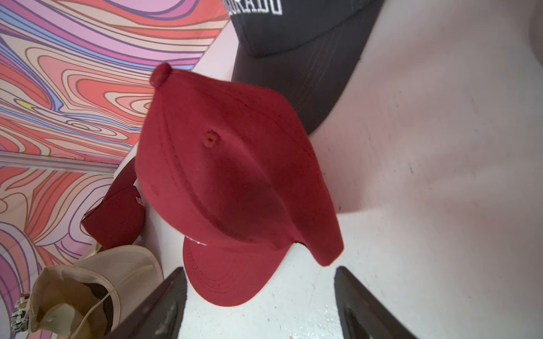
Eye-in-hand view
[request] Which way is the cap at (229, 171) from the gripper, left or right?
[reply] Left.
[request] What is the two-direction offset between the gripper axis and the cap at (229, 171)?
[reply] It's 0.7 inches left and 1.7 inches up.
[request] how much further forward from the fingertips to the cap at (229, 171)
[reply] About 1 inch.
